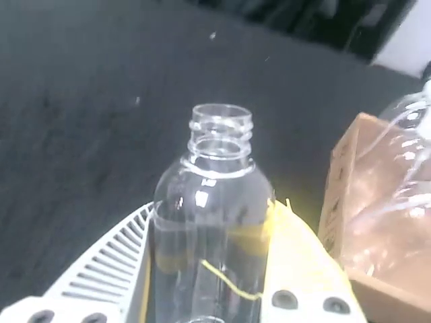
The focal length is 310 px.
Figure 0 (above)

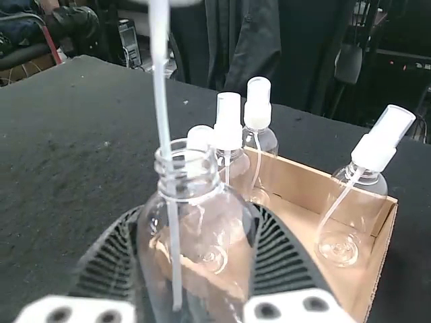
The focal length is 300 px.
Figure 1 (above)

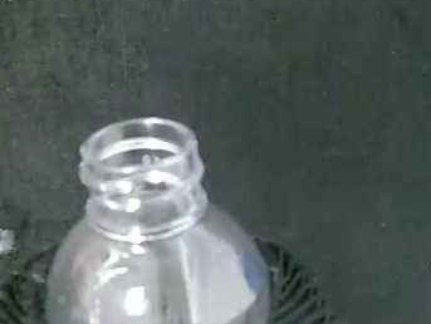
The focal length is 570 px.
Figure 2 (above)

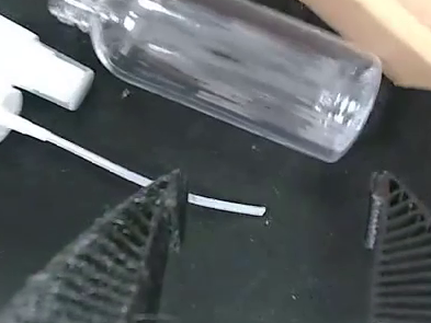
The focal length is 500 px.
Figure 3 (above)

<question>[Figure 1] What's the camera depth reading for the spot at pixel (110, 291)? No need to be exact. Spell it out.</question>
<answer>eight centimetres</answer>
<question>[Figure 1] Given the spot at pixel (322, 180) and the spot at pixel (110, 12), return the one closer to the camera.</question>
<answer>the spot at pixel (322, 180)</answer>
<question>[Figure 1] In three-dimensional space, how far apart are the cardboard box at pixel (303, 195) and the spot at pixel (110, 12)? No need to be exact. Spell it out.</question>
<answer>one hundred thirty-one centimetres</answer>
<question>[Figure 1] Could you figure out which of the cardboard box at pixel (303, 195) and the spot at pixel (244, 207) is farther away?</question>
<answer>the cardboard box at pixel (303, 195)</answer>
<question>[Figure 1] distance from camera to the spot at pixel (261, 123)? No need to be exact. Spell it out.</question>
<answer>twenty-five centimetres</answer>
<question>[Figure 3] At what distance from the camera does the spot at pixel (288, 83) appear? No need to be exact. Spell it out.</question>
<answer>sixteen centimetres</answer>
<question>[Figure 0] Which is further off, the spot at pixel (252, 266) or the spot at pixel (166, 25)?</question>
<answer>the spot at pixel (166, 25)</answer>
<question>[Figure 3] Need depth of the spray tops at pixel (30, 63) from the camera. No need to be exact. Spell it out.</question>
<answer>seventeen centimetres</answer>
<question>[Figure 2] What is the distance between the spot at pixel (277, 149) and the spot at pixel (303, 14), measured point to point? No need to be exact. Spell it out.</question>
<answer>five centimetres</answer>
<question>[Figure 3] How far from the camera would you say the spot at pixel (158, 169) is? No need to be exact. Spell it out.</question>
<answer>twenty centimetres</answer>
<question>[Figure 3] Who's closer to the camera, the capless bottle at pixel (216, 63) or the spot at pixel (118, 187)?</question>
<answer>the capless bottle at pixel (216, 63)</answer>
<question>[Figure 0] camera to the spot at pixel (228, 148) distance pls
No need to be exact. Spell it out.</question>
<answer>ten centimetres</answer>
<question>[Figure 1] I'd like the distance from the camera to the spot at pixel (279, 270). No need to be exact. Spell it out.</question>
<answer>nine centimetres</answer>
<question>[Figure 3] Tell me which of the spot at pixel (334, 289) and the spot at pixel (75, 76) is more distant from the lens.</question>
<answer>the spot at pixel (334, 289)</answer>
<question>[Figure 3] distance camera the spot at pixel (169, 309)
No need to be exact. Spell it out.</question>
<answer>twenty-one centimetres</answer>
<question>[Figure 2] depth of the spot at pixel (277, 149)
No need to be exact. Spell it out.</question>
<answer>twenty-two centimetres</answer>
